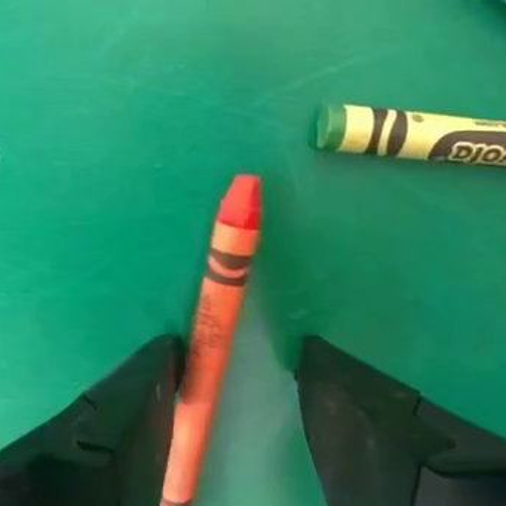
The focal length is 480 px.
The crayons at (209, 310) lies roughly 0.8 inches from the fingertips.
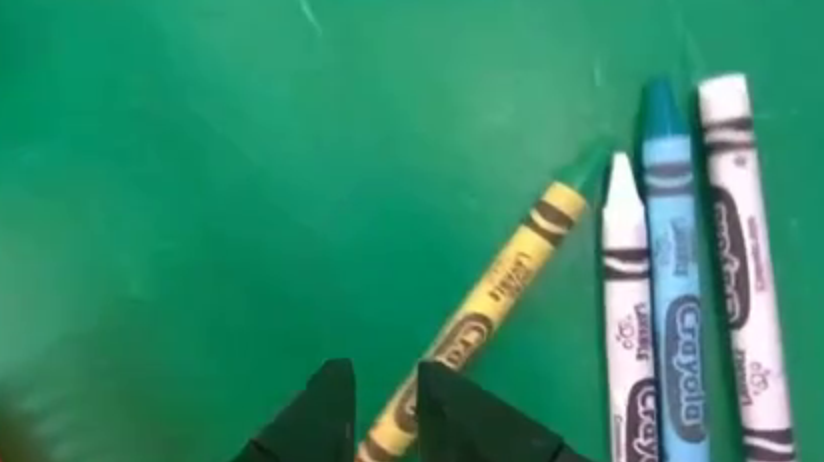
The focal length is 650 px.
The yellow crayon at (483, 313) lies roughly 1.4 inches from the fingertips.
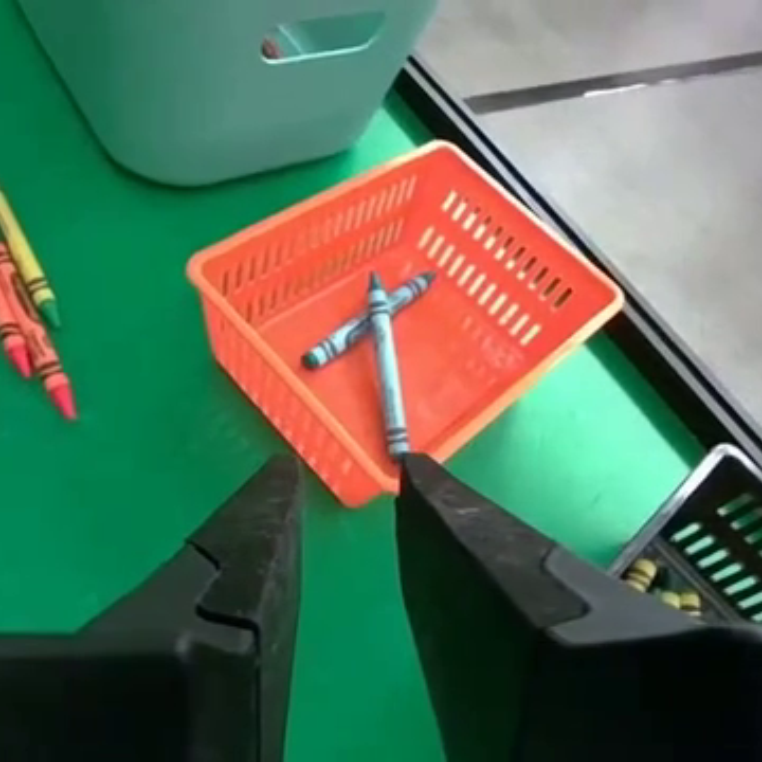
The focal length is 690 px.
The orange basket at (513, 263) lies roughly 9.3 inches from the fingertips.
